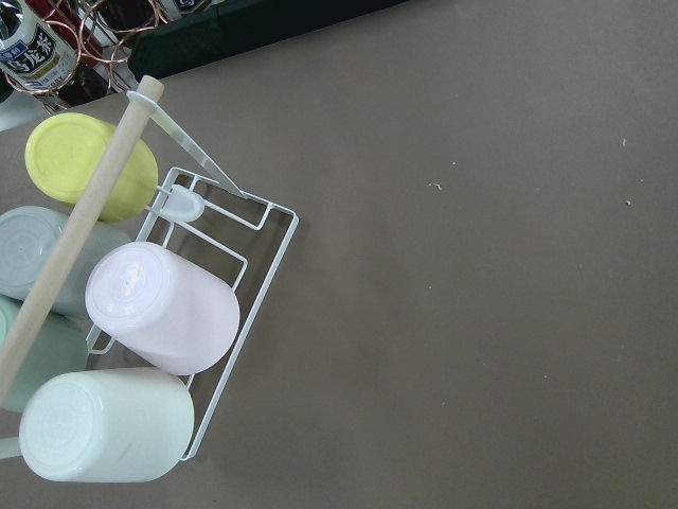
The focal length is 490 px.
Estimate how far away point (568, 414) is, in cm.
38.7
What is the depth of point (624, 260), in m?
0.407
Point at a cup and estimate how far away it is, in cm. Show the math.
Position in the image: (102, 424)
Opposite edges: (20, 425), (193, 425)
Apparent size = 193 − 20 = 173 px
Actual size ≈ 10.1 cm
Depth = focal length × actual size ÷ apparent size = 490 × 10.1 ÷ 173 = 28.6 cm
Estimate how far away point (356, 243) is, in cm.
43.9
